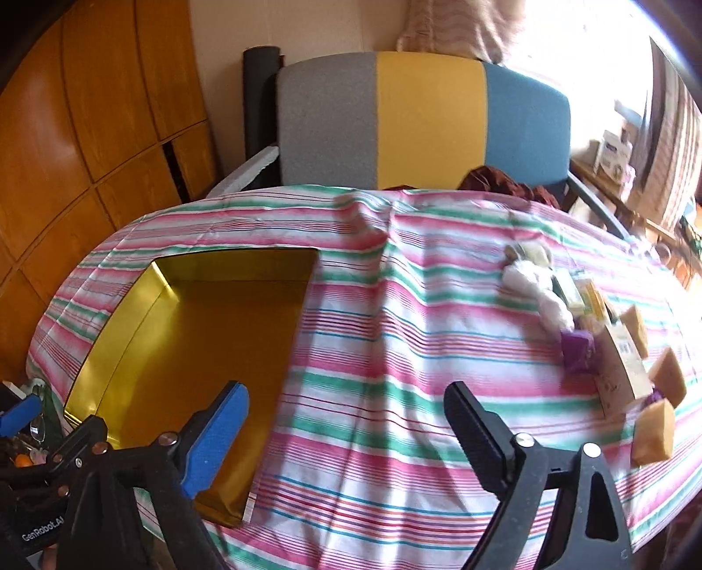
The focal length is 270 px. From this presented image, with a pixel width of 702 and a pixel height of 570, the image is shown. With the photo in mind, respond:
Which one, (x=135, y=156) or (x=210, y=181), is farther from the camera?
(x=210, y=181)

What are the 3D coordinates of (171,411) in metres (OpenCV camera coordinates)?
(-0.183, 0.111, 0.227)

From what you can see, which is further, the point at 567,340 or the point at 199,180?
the point at 199,180

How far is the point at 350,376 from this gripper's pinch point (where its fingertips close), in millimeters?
116

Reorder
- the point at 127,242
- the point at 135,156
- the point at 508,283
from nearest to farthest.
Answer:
the point at 508,283 → the point at 127,242 → the point at 135,156

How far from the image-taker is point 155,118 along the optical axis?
69.1 cm

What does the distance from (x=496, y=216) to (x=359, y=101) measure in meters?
0.68

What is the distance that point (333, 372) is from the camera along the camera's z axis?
0.807 ft

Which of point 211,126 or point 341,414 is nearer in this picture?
point 341,414

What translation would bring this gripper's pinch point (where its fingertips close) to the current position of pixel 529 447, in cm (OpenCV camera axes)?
(5.6, 0.7, -6.9)

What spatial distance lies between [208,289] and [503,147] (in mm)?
976

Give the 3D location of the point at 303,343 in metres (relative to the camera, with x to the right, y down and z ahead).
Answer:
(-0.042, 0.038, 0.272)

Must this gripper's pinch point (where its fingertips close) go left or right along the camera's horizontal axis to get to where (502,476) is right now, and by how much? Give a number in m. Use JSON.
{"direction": "right", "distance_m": 0.046}

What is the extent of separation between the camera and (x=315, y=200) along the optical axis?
0.47m

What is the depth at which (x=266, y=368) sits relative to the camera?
25.8 centimetres

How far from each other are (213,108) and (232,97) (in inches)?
5.21

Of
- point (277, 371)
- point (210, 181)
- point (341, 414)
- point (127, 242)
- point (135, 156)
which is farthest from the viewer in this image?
point (210, 181)

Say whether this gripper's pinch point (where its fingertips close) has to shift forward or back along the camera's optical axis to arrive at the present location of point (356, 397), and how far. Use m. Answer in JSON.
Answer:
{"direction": "forward", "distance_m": 0.097}

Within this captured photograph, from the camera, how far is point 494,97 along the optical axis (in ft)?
1.95

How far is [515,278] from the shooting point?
0.906 feet

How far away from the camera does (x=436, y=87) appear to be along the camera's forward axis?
0.63m

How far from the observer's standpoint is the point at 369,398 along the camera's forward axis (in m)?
0.22

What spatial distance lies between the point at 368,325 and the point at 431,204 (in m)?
0.28

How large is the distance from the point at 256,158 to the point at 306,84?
1.127 ft

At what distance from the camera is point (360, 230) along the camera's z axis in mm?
377

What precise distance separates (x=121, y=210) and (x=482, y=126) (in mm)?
1313

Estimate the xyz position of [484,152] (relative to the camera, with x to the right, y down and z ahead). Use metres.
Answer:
(0.483, -0.532, 0.729)
